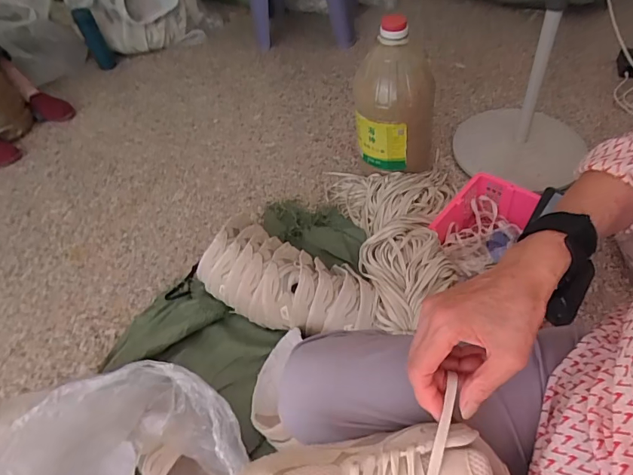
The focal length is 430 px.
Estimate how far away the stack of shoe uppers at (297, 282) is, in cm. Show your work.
Opposite edges: (209, 243), (372, 326)
Real size ≈ 37.9 cm
Apparent size = √((372 − 209)² + (326 − 243)²) = 183 px
Distance = focal length × real size ÷ apparent size = 430 × 37.9 ÷ 183 = 89.1 cm
